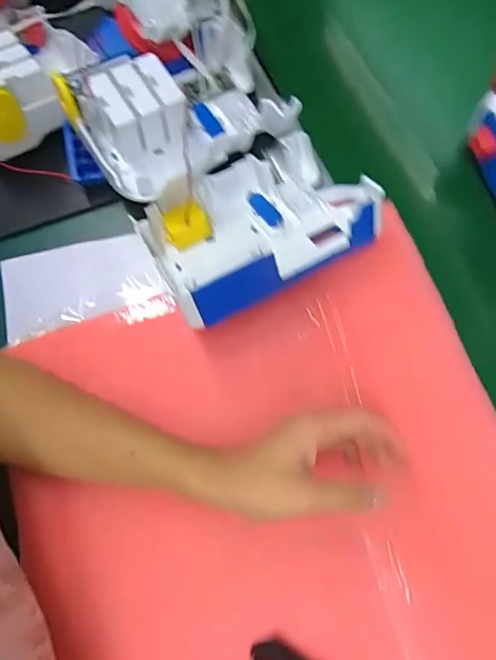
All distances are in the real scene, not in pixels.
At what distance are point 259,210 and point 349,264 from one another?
9.7 centimetres

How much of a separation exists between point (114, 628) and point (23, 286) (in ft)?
0.97

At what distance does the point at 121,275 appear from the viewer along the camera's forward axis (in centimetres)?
44.0

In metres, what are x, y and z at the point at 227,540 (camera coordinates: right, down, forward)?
(-0.016, 0.161, 0.362)

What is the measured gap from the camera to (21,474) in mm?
358

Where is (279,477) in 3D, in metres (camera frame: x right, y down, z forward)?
(0.021, 0.097, 0.310)

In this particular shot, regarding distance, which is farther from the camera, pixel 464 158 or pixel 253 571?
pixel 464 158

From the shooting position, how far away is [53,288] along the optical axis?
0.44m

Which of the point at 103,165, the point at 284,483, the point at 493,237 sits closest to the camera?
the point at 284,483

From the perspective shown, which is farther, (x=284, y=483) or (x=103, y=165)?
(x=103, y=165)

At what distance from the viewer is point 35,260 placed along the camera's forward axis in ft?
1.47

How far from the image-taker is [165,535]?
0.36 m

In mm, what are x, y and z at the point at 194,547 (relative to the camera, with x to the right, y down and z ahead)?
(-41, 166, 361)

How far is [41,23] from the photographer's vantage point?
1.568 ft

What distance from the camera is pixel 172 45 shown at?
1.465ft

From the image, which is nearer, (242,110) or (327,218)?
(327,218)

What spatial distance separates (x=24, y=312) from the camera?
429mm

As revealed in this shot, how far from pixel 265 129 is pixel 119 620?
0.43 meters

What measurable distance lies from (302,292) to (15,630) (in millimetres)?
305

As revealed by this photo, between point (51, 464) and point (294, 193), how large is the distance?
30.5cm

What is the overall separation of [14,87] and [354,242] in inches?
13.18

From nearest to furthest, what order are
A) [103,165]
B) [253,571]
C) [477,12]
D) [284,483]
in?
[284,483], [253,571], [103,165], [477,12]

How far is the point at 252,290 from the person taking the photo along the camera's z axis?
36.4 centimetres
